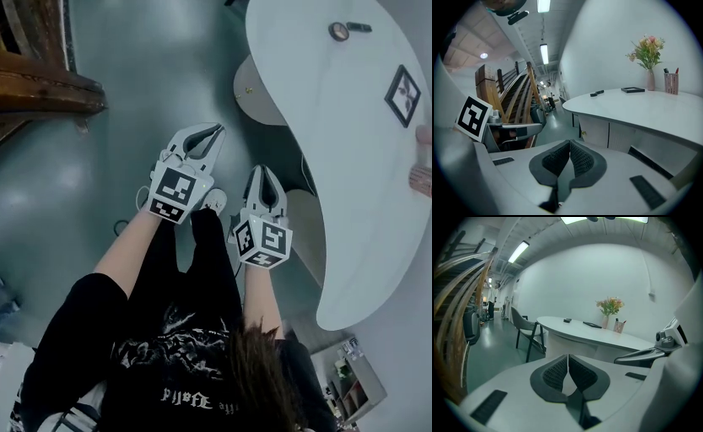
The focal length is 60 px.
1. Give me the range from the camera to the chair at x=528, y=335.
Around 0.863 meters.
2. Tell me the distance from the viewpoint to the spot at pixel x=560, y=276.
Around 0.991 meters.
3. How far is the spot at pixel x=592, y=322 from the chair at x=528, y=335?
Around 0.921 meters.
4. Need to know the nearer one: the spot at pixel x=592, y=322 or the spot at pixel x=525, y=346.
The spot at pixel x=592, y=322.
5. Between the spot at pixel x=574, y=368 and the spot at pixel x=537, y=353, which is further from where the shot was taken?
The spot at pixel x=537, y=353.
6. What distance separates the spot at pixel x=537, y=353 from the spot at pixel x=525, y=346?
Around 0.370 meters.
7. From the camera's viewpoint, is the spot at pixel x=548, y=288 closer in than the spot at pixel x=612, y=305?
No.
